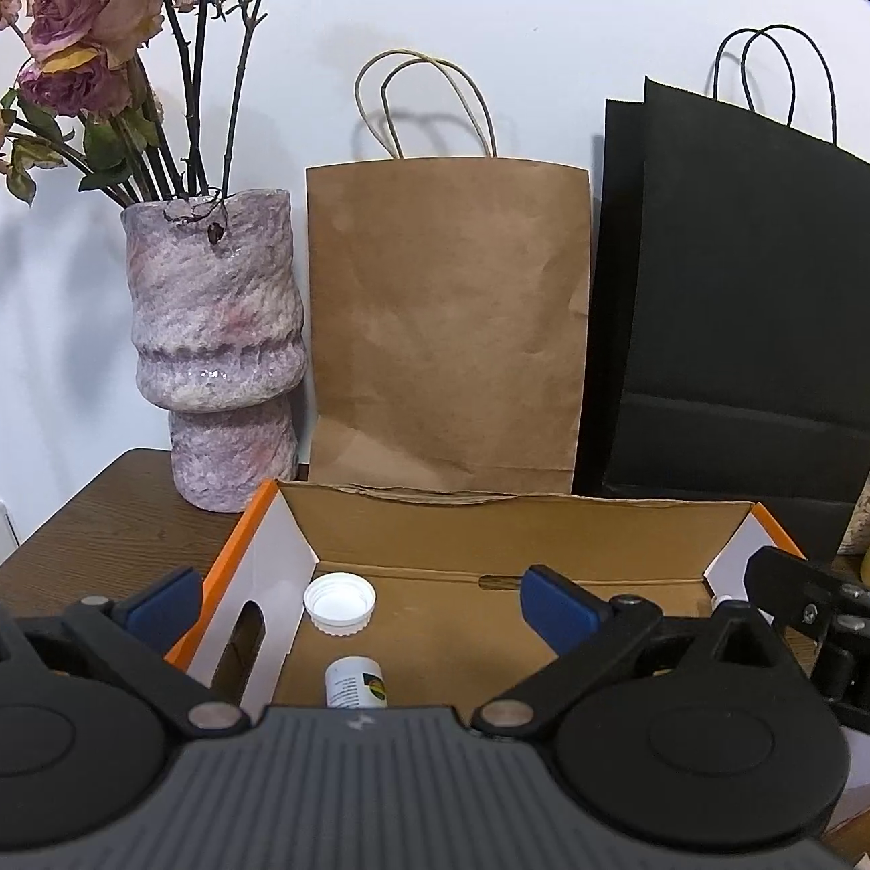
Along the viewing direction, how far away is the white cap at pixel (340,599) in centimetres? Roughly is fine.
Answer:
29 centimeters.
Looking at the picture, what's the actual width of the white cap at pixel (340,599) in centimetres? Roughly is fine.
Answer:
4 centimeters.
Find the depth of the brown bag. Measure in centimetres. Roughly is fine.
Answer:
32 centimeters.
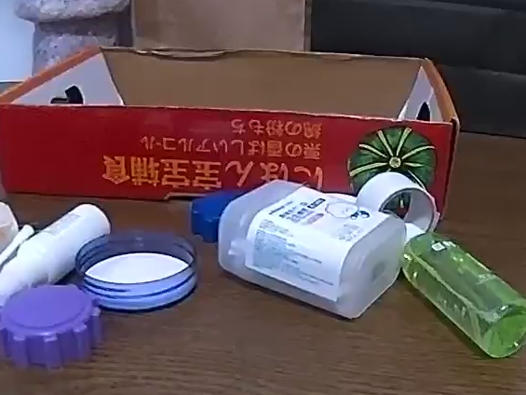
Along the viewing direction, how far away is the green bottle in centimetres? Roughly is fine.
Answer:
31 centimeters.
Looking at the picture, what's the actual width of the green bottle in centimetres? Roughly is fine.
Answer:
3 centimeters.
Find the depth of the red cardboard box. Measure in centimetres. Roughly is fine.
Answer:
47 centimeters.
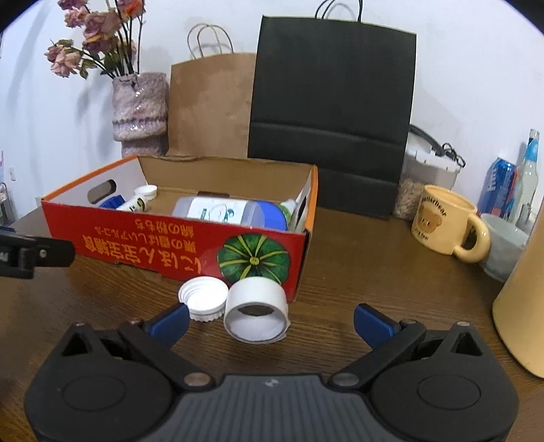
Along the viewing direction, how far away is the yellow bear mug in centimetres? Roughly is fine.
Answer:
30 centimeters.
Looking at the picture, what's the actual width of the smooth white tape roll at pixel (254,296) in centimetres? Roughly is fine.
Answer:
4 centimeters.
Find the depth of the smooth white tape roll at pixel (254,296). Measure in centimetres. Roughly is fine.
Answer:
15 centimeters.
